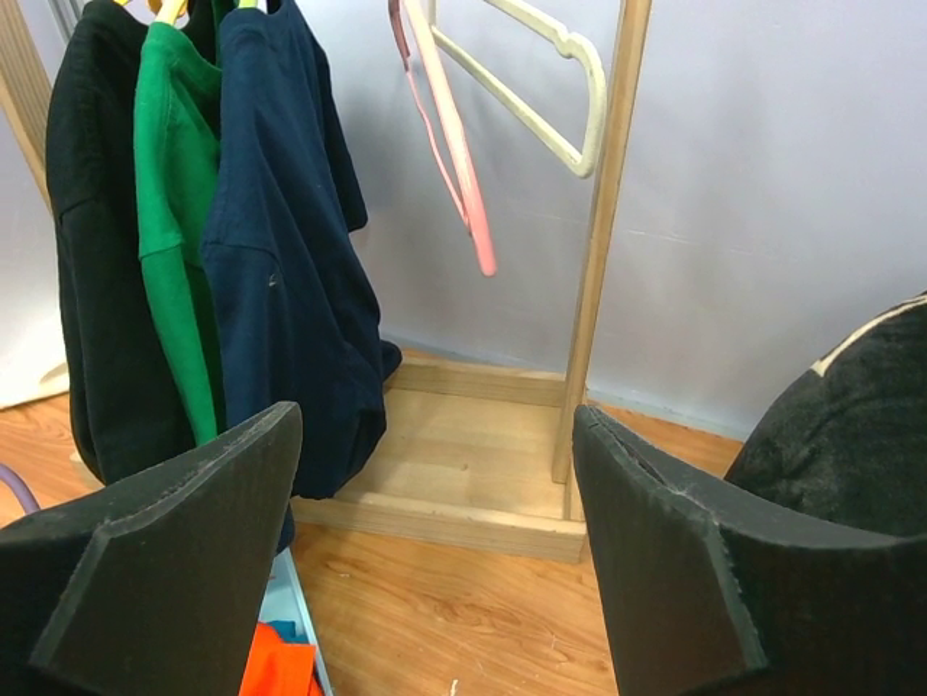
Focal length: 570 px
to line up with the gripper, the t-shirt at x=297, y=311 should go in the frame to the right.
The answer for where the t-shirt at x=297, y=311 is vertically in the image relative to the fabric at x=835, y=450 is up.
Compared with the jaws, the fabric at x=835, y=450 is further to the right in the image.
